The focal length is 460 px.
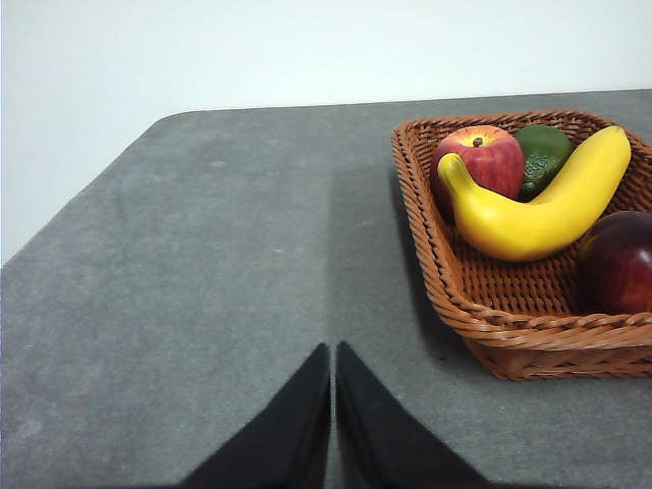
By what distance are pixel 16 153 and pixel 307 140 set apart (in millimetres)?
494

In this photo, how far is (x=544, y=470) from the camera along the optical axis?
213 millimetres

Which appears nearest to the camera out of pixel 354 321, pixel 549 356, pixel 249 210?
pixel 549 356

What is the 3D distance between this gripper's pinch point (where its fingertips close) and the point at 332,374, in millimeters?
147

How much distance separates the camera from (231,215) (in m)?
0.43

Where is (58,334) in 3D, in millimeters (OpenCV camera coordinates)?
(-180, 59, 305)

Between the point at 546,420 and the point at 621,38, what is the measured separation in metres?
0.65

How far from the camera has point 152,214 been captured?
43.7 centimetres

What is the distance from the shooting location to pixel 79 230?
0.42 meters

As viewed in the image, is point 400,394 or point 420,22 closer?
point 400,394

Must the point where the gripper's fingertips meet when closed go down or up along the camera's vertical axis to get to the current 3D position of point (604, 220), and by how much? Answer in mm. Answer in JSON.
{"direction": "up", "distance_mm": 44}

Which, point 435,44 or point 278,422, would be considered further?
point 435,44

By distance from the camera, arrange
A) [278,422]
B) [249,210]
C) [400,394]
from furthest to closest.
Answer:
[249,210] > [400,394] > [278,422]

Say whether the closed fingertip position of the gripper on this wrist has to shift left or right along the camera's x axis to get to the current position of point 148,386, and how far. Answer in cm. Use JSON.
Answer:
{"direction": "left", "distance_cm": 10.7}

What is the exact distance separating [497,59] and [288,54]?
0.30 metres

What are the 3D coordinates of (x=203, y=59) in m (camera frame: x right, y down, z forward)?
(-0.187, -0.267, 0.667)

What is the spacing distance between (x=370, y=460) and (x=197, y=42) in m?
0.69

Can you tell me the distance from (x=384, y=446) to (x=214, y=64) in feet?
2.26

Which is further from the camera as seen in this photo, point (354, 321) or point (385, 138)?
point (385, 138)

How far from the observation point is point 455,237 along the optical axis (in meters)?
0.35

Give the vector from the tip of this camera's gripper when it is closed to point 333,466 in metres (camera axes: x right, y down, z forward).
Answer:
(-0.001, 0.075, 0.097)

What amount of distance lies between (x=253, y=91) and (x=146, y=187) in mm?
274

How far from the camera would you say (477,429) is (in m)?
0.23

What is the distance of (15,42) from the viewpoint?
0.65 metres

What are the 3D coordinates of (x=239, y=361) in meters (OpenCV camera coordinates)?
(-0.056, 0.070, 0.278)

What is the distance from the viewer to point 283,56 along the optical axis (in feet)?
2.18

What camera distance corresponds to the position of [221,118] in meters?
0.69
